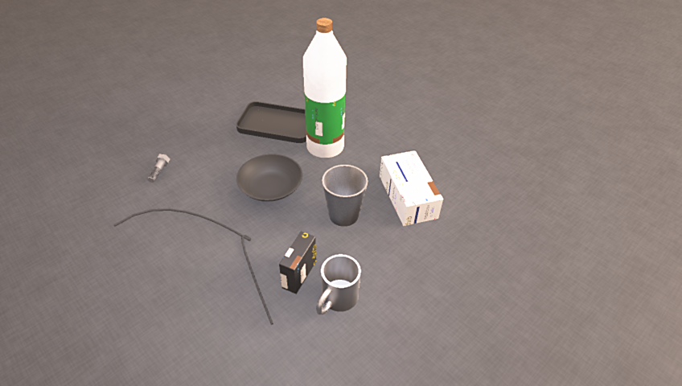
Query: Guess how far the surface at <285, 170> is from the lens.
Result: 106.9 centimeters
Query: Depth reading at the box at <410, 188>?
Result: 96.8 centimeters
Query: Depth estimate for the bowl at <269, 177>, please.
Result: 106.2 centimeters
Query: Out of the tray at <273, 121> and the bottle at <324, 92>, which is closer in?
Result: the bottle
